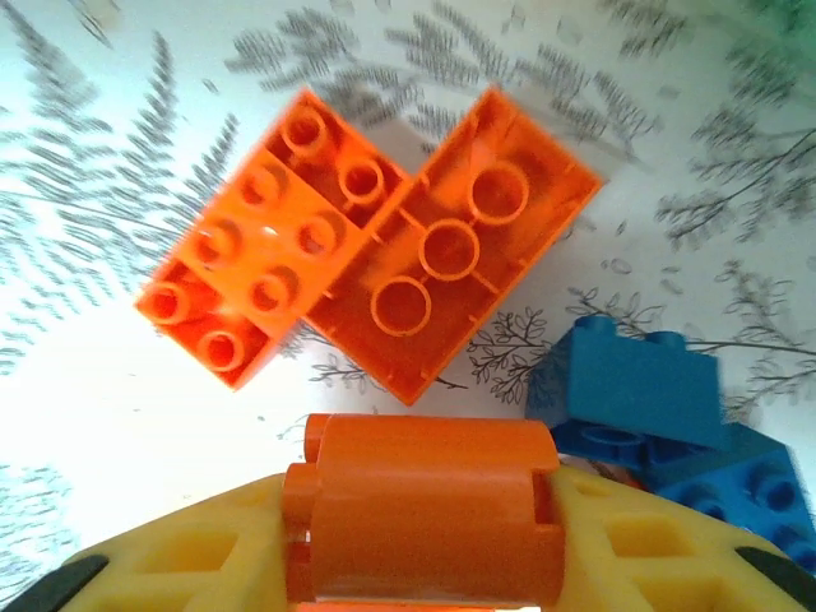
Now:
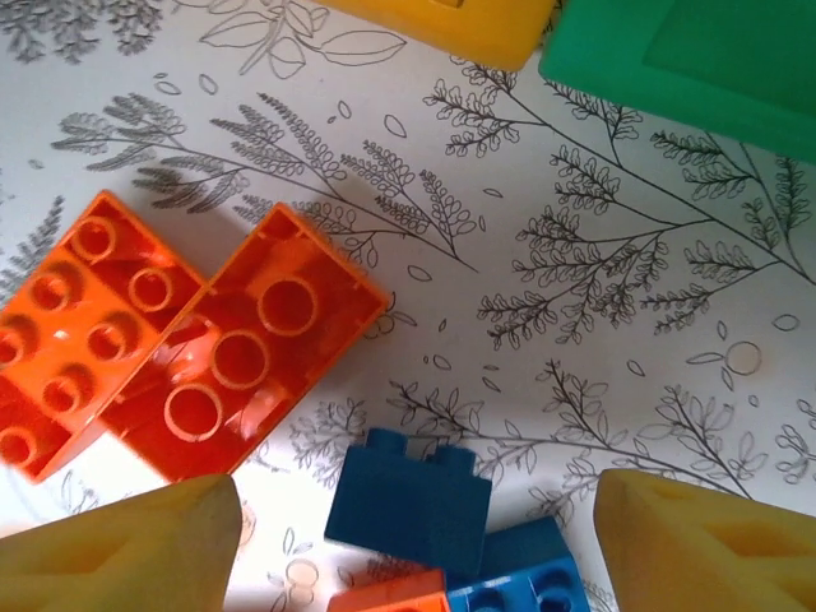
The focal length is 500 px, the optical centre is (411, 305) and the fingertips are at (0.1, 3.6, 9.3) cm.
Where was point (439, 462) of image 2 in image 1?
[656, 341]
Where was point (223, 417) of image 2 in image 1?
[432, 310]
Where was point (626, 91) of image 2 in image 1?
out of view
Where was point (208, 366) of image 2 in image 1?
[416, 259]
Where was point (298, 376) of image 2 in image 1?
[505, 268]
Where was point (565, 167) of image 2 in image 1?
[741, 62]
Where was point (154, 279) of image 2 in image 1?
[366, 171]
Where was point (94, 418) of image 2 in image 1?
[301, 317]
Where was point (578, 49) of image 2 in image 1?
out of view
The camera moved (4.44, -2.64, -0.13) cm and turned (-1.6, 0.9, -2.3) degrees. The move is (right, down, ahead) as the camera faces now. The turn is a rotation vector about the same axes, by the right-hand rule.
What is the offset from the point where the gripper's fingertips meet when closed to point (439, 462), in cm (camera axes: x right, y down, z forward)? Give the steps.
Same point in image 1: (656, 341)
Lens distortion: small
Corrected for the turn = (656, 341) rotated by (1.6, -0.9, 2.3) degrees = (645, 336)
Parallax in x = 645 - 439 = 206 px
Pixels from centre = 645 - 411 = 234 px
Depth = (focal length × move right - pixels from centre × move ahead) / parallax = (500 × 4.44 - 234 × (-0.13)) / 206 = (2220 - (-30.42)) / 206 = 2250.42 / 206 = 10.9 cm
Right of the camera = (x - centre x) × depth / focal length = (439 - 411) × 10.9 / 500 = 0.6 cm
Down from the camera = (y - centre y) × depth / focal length = (462 - 305) × 10.9 / 500 = 3.4 cm
From the fingertips = (right, down, depth) - fingertips = (0.6, 3.4, 10.9) - (0.1, 3.6, 9.3) = (0.5, -0.2, 1.6) cm
Between the fingers? maybe
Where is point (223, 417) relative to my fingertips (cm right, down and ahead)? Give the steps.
Same point in image 1: (432, 310)
Lens distortion: small
Corrected for the turn = (432, 310) rotated by (1.6, -0.9, 2.3) degrees = (424, 297)
Parallax in x = 424 - 223 = 201 px
Pixels from centre = 424 - 411 = 13 px
Depth = (focal length × move right - pixels from centre × move ahead) / parallax = (500 × 4.44 - 13 × (-0.13)) / 201 = (2220 - (-1.69)) / 201 = 2221.69 / 201 = 11.1 cm
Right of the camera = (x - centre x) × depth / focal length = (223 - 411) × 11.1 / 500 = -4.2 cm
Down from the camera = (y - centre y) × depth / focal length = (417 - 305) × 11.1 / 500 = 2.5 cm
From the fingertips = (right, down, depth) - fingertips = (-4.2, 2.5, 11.1) - (0.1, 3.6, 9.3) = (-4.3, -1.1, 1.8) cm
Between the fingers? no
